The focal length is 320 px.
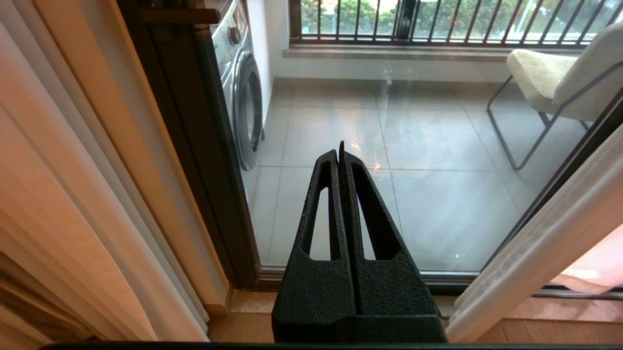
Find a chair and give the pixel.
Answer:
[550,78]

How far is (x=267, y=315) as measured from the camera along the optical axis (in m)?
1.127
